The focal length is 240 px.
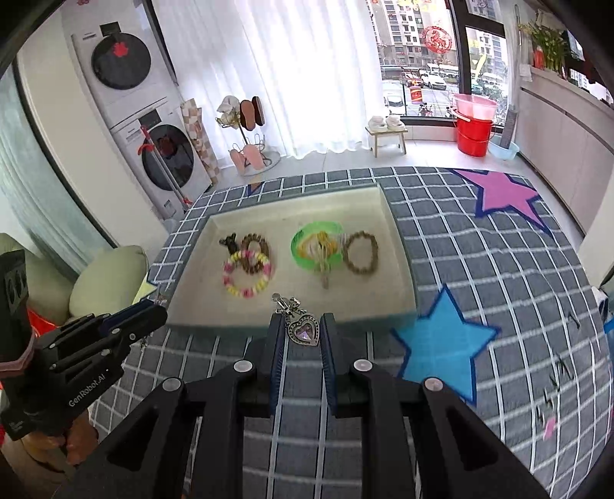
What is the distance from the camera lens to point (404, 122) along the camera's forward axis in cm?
150.9

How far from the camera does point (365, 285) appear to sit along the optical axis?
0.844ft

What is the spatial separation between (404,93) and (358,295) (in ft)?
6.317

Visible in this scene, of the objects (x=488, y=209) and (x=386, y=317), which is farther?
(x=488, y=209)

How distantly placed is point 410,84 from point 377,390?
2.072m

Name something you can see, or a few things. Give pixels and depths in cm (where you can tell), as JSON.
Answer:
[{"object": "cream tray", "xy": [291, 215], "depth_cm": 36.7}, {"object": "pink-and-yellow bead bracelet", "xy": [247, 274]}, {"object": "purple stone", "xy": [303, 330], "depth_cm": 13.7}, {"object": "purple star", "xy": [503, 192]}, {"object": "stool", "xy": [387, 131], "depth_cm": 136.3}, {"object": "grey checked blanket", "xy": [441, 238], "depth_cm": 27.2}]

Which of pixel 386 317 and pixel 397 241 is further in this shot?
pixel 397 241

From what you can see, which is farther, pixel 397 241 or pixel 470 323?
pixel 397 241

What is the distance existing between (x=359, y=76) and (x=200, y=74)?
49.46 inches

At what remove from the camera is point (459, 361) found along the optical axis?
174mm

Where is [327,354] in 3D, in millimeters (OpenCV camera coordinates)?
(11, 37, 88)

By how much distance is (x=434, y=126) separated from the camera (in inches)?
57.23

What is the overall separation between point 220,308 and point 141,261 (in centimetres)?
46.5

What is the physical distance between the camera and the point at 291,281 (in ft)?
0.933

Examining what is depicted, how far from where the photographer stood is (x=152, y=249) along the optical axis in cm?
99.1

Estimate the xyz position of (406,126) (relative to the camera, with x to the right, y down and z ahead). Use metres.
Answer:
(0.847, -1.090, 1.527)

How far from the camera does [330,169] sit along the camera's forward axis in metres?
1.574

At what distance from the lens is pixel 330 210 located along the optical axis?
353mm
